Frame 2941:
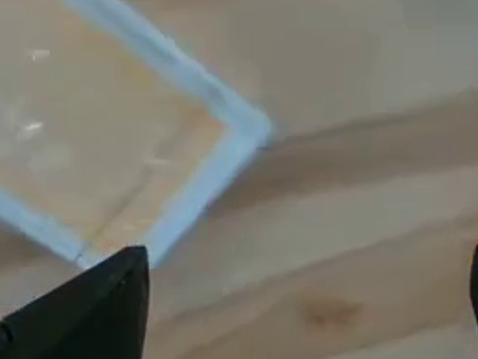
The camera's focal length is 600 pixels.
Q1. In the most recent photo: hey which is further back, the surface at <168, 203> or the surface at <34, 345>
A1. The surface at <168, 203>.

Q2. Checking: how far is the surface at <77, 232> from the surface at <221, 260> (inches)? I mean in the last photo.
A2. 1.9 inches.

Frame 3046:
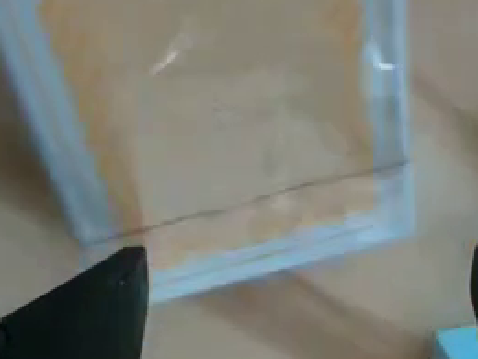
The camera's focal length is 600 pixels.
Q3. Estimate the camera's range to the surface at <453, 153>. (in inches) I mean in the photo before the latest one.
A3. 7.5 inches.

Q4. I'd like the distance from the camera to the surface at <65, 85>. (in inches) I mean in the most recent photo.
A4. 4.4 inches.

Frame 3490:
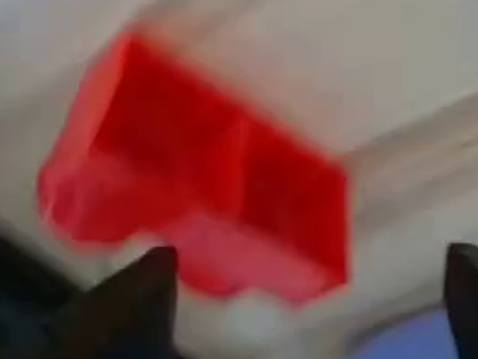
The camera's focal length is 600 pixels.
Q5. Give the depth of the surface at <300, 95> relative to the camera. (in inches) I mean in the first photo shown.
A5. 7.0 inches.

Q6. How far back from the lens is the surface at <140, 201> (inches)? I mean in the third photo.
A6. 4.1 inches.

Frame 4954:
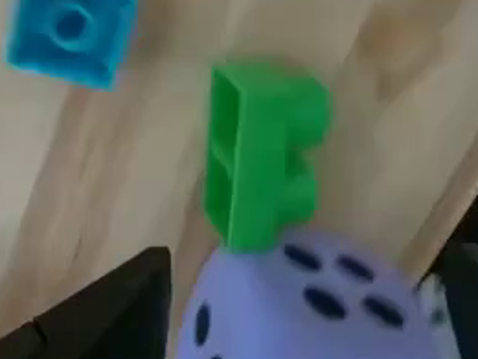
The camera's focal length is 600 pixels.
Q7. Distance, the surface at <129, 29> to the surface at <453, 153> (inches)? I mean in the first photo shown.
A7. 4.3 inches.

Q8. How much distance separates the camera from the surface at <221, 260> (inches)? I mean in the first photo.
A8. 7.7 inches.

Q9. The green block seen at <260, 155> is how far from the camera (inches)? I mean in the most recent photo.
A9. 7.8 inches.

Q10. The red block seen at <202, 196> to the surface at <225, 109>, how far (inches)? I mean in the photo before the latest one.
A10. 1.1 inches.

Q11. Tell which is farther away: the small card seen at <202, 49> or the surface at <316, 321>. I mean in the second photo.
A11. The surface at <316, 321>.

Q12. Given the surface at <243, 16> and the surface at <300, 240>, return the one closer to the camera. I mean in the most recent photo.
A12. The surface at <243, 16>.

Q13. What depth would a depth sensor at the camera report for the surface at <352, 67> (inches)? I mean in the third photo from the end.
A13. 4.8 inches.

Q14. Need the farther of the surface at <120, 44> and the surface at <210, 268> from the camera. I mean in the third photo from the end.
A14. The surface at <210, 268>.

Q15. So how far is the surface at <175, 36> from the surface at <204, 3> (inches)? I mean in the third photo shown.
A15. 0.4 inches.

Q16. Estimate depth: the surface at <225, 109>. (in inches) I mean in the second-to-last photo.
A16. 5.0 inches.

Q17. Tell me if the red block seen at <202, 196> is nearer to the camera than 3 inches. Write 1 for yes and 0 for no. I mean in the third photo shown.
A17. 0

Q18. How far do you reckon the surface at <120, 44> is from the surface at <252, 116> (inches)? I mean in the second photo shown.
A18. 1.2 inches.

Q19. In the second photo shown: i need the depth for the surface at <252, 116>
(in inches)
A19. 4.8 inches.

